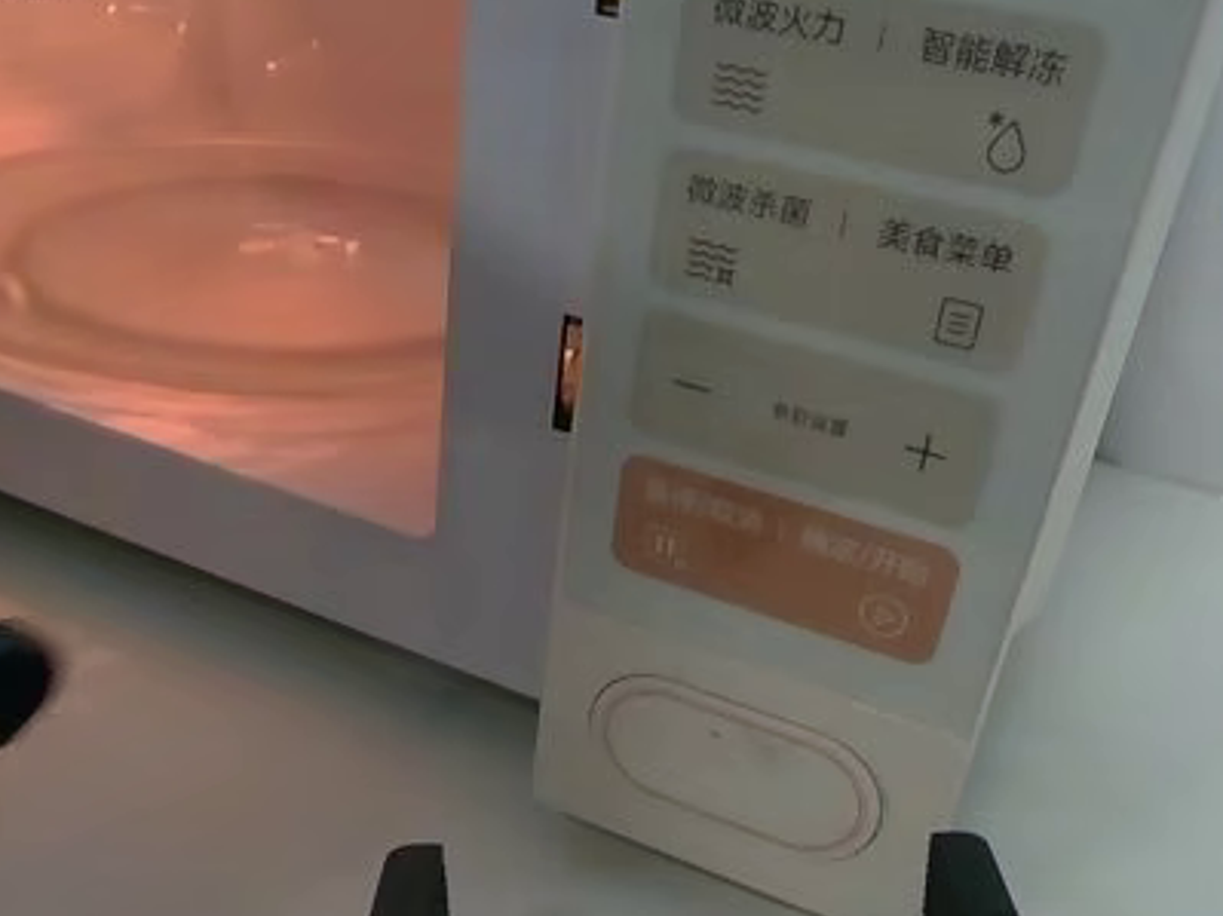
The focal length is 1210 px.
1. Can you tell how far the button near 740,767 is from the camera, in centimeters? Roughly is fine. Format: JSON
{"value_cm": 23}
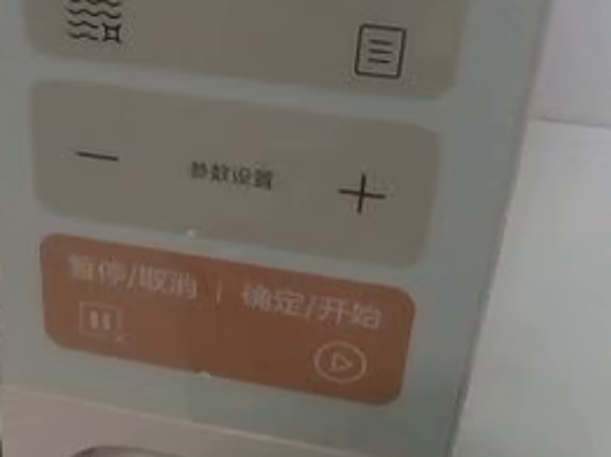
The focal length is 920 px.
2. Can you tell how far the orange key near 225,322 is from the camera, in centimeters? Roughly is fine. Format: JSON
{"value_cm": 14}
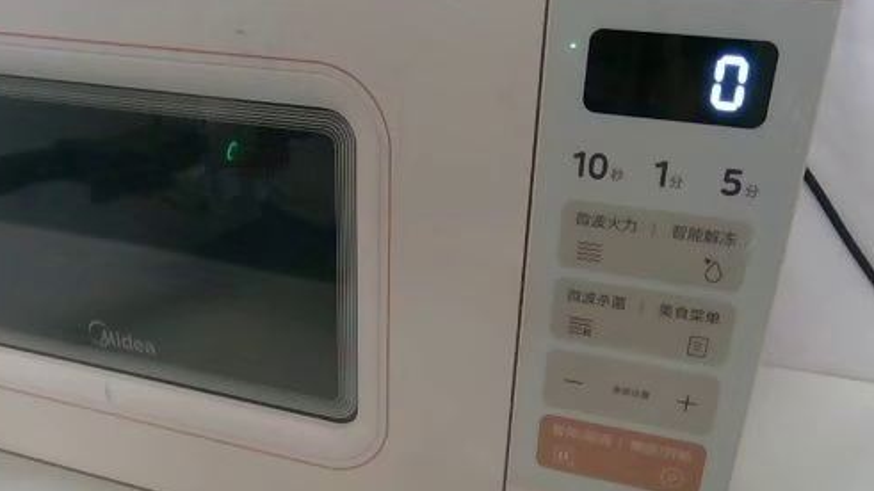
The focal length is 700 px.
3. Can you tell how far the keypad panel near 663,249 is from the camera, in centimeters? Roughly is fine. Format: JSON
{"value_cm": 22}
